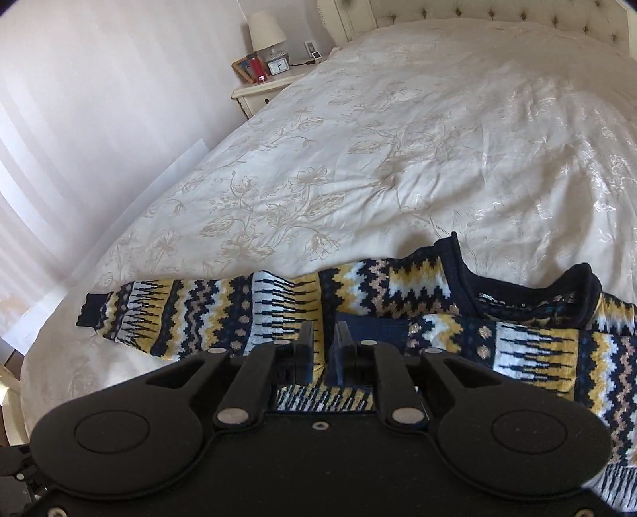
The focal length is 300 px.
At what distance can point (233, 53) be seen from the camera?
1.359 m

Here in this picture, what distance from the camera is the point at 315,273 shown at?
0.335m

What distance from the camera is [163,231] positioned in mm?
477

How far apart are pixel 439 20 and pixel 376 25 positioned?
0.356 metres

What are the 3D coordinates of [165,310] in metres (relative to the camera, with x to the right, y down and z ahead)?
(-0.208, 0.065, 0.353)

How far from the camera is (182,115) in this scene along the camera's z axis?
1241 millimetres

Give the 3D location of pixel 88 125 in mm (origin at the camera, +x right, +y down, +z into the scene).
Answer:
(-978, -574, 854)

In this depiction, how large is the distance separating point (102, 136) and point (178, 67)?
20.89 inches

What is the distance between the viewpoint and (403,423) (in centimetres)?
5.3

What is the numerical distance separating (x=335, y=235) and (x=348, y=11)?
56.02 inches

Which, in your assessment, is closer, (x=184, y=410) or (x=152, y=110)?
(x=184, y=410)

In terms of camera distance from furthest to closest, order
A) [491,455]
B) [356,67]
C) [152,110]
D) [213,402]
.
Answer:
[152,110]
[356,67]
[213,402]
[491,455]

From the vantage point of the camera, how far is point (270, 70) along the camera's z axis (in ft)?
4.433

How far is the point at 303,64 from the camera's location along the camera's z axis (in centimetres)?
136.2

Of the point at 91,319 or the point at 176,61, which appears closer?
the point at 91,319

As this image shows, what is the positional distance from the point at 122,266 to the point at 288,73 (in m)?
1.314

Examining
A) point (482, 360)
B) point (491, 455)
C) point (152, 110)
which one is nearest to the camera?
point (491, 455)

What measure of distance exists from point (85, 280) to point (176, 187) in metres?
0.285

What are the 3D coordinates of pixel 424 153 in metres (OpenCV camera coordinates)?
(0.162, -0.171, 0.427)

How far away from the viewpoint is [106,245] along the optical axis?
105.6cm

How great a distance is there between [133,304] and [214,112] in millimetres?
1380

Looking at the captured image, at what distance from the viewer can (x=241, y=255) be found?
0.396 m
